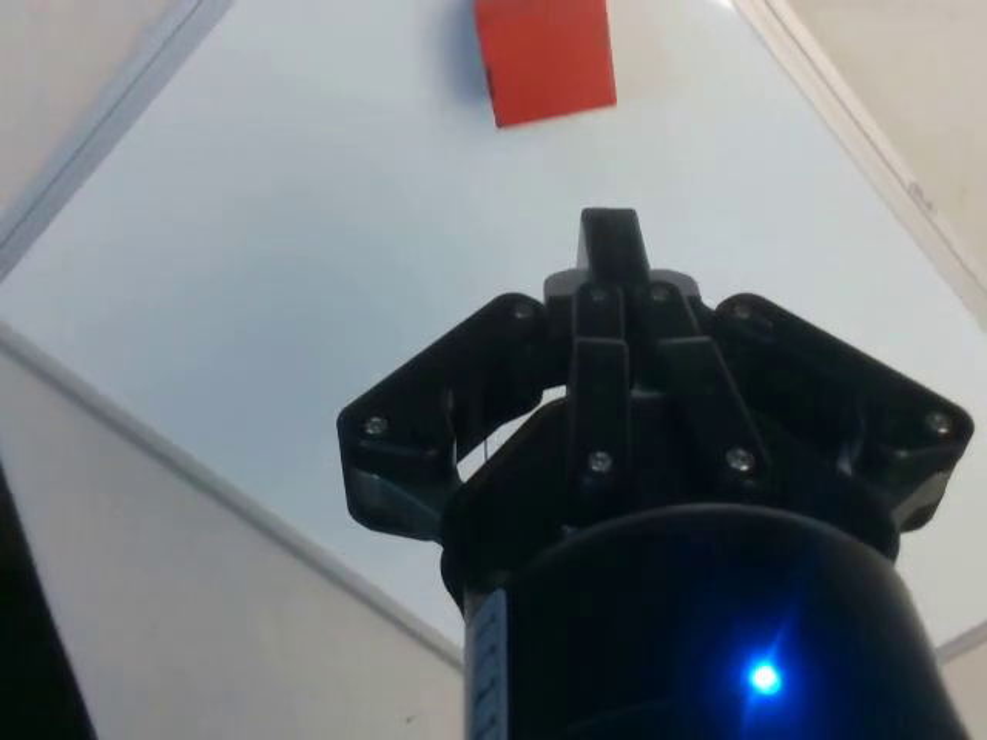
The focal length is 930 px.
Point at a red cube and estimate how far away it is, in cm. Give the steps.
Pixel: (546, 47)
Edge pixels: (485, 64), (610, 47)
Span in the image = √((610 - 485)² + (64 - 47)²) = 126 px
True span ≈ 5.2 cm
Depth = focal length · true span / span in the image = 930 · 5.2 / 126 = 38.4 cm
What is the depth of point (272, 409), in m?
0.517
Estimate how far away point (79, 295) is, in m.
0.479
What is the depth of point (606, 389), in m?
0.146
